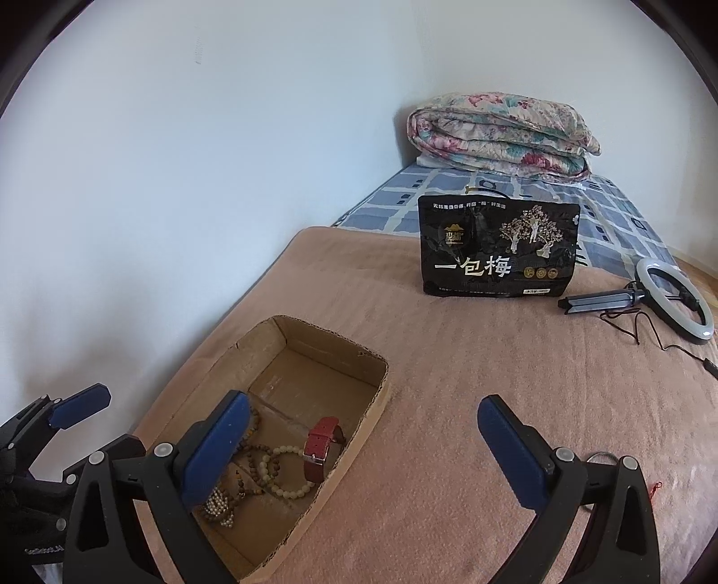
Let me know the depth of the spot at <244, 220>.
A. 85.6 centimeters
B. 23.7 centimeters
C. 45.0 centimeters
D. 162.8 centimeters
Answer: C
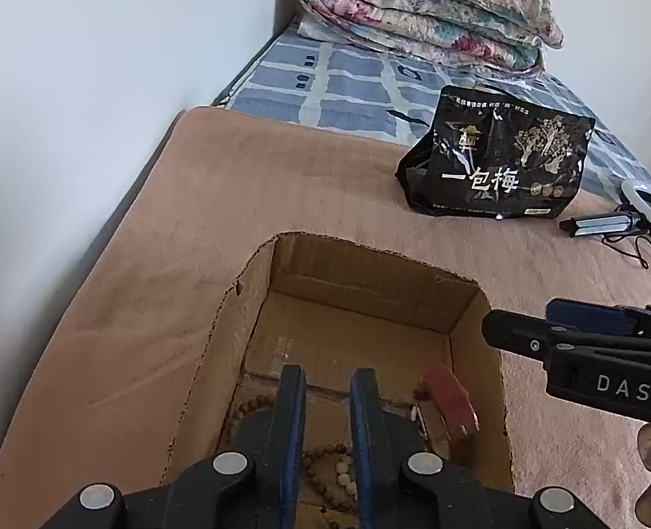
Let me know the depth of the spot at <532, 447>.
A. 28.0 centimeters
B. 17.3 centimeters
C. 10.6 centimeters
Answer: A
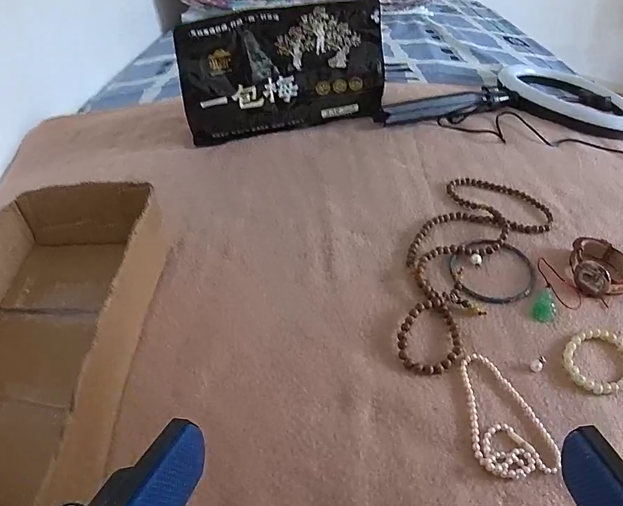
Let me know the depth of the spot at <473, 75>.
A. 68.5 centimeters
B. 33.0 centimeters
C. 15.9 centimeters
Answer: A
